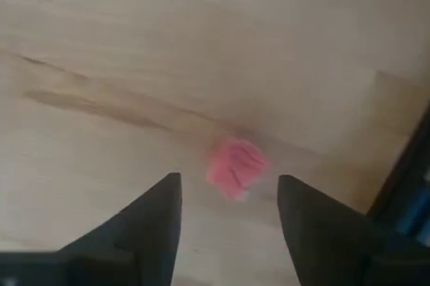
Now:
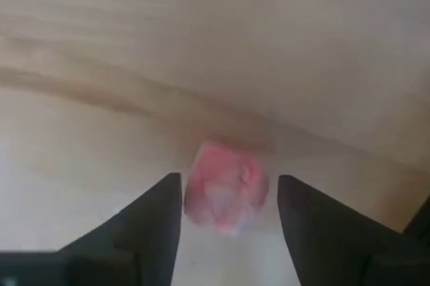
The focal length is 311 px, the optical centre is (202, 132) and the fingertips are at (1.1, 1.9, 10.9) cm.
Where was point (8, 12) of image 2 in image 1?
[73, 57]
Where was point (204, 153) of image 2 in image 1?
[211, 159]
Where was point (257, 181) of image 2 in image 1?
[253, 182]
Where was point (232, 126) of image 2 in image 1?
[230, 138]
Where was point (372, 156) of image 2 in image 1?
[334, 160]
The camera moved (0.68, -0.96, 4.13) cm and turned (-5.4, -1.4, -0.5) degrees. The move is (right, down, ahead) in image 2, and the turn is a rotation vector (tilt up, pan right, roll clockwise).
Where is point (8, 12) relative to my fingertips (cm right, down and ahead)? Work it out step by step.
Same point in image 1: (73, 57)
Lens distortion: small
With the camera's turn undone = (73, 57) rotated by (5.4, 1.4, 0.5) degrees = (79, 25)
Disparity in x = 79 − 8 = 71 px
Pixels from centre = 79 − 202 = -123 px
Depth = (focal length × move right − pixels from centre × move ahead) ÷ disparity = (311 × 0.68 − (-123) × 4.13) ÷ 71 = (211.48 − (-507.99)) ÷ 71 = 719.47 ÷ 71 = 10.1 cm
Right of the camera = (x − centre x) × depth ÷ focal length = (8 − 202) × 10.1 ÷ 311 = -6.3 cm
Down from the camera = (y − centre y) × depth ÷ focal length = (12 − 132) × 10.1 ÷ 311 = -3.9 cm
Offset = (right, down, depth) − fingertips = (-6.3, -3.9, 10.1) − (1.1, 1.9, 10.9) = (-7.4, -5.8, -0.8) cm
If I closed now, would that point be between the fingertips? no
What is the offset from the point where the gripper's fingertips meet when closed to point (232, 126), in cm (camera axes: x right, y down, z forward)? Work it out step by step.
Same point in image 1: (230, 138)
Lens distortion: small
With the camera's turn undone = (230, 138) rotated by (5.4, 1.4, 0.5) degrees = (238, 109)
Disparity in y = 109 − 126 = -17 px
Pixels from centre = 109 − 132 = -23 px
Depth = (focal length × move down − pixels from centre × move ahead) ÷ disparity = (311 × (-0.96) − (-23) × 4.13) ÷ (-17) = (-298.56 − (-94.99)) ÷ (-17) = -203.57 ÷ (-17) = 12.0 cm
Right of the camera = (x − centre x) × depth ÷ focal length = (232 − 202) × 12.0 ÷ 311 = 1.2 cm
Down from the camera = (y − centre y) × depth ÷ focal length = (126 − 132) × 12.0 ÷ 311 = -0.2 cm
Offset = (right, down, depth) − fingertips = (1.2, -0.2, 12.0) − (1.1, 1.9, 10.9) = (0.1, -2.1, 1.1) cm
If I closed now, would that point be between the fingertips? no
